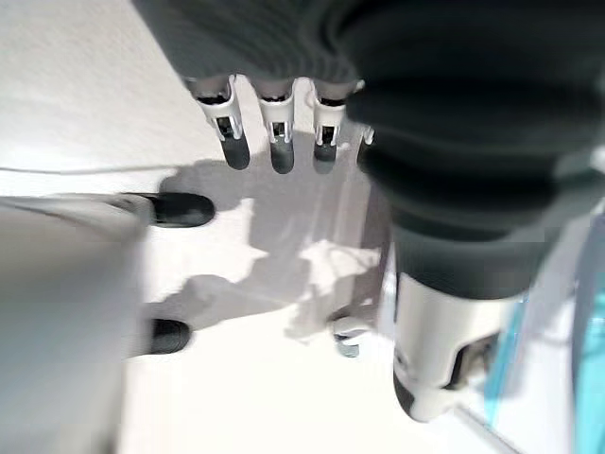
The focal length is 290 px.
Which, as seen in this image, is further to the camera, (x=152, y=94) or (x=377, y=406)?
(x=377, y=406)

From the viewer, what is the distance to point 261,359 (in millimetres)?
775

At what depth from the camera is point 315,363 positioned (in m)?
0.834

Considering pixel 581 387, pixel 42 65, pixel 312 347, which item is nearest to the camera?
pixel 581 387

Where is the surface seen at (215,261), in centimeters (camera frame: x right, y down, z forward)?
(-19.6, 2.5, 69.0)

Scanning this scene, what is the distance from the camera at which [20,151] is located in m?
0.519

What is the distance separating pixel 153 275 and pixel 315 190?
1.408 ft

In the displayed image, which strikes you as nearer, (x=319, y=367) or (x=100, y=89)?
(x=100, y=89)

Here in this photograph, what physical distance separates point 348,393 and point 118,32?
103.7 cm

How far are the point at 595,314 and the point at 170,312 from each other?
0.724 metres

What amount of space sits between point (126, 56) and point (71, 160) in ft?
0.733

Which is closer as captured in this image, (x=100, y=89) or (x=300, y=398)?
(x=100, y=89)

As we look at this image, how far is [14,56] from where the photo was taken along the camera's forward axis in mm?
495

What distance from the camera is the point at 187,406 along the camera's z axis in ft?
2.396

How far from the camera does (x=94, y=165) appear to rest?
1.859ft

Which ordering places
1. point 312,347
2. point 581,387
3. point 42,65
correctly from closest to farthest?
1. point 581,387
2. point 42,65
3. point 312,347

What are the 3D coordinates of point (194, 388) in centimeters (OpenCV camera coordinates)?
(-25.6, 34.0, 72.8)

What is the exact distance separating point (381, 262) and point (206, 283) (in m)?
0.476

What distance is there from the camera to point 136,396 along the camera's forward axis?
0.684m

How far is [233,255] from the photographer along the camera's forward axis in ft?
2.295

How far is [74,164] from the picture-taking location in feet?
1.817

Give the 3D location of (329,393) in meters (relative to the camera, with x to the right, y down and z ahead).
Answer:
(0.095, 0.426, 0.872)

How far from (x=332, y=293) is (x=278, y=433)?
431 millimetres
